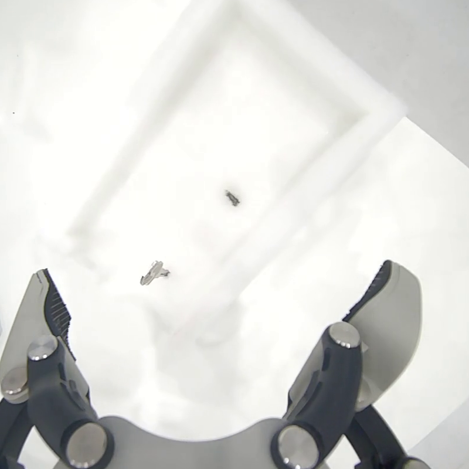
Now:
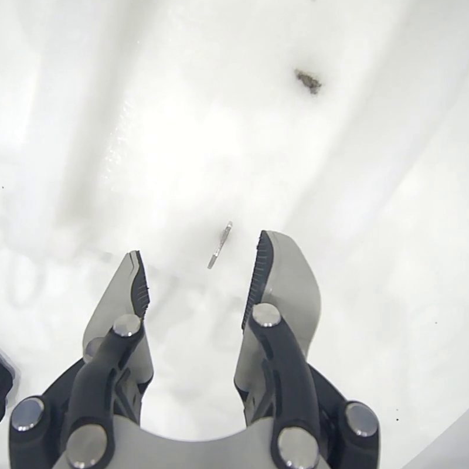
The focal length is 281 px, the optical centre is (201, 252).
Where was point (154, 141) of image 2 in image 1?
[137, 205]
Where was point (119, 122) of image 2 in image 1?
[121, 190]
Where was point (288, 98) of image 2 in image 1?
[218, 204]
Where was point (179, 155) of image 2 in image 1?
[149, 217]
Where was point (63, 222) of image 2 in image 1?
[70, 235]
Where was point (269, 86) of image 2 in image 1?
[209, 195]
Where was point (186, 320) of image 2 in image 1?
[128, 327]
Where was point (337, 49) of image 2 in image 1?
[251, 185]
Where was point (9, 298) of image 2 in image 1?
[17, 273]
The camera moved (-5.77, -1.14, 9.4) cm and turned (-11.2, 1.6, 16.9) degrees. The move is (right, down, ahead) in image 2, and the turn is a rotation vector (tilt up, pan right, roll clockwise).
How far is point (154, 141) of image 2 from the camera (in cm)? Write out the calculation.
Match in image 1: (137, 205)
Lens distortion: small
Corrected for the turn = (137, 205) rotated by (11.2, -1.6, -16.9) degrees = (106, 170)
Shift in x = 106 − 154 = -48 px
Pixels from centre = 106 − 201 = -95 px
Depth = (focal length × move right − pixels from centre × move ahead) / shift = (281 × (-5.77) − (-95) × 9.4) / (-48) = (-1621.37 − (-893)) / (-48) = -728.37 / (-48) = 15.2 cm
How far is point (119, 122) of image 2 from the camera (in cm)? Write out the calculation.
Match in image 1: (121, 190)
Lens distortion: small
Corrected for the turn = (121, 190) rotated by (11.2, -1.6, -16.9) degrees = (84, 159)
Shift in y = 159 − 122 = 37 px
Pixels from centre = 159 − 252 = -93 px
Depth = (focal length × move down − pixels from centre × move ahead) / shift = (281 × (-1.14) − (-93) × 9.4) / 37 = (-320.34 − (-874.2)) / 37 = 553.86 / 37 = 15.0 cm
